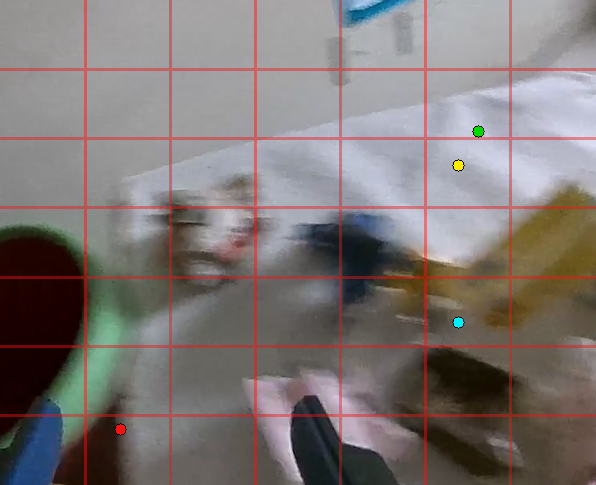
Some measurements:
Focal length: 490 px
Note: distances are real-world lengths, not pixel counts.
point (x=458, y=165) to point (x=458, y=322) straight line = 17.0 centimetres.
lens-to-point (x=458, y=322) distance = 27.2 centimetres.
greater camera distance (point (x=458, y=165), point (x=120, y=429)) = Point (x=458, y=165).
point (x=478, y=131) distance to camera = 42.1 centimetres.
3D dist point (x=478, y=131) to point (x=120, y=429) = 38.2 centimetres.
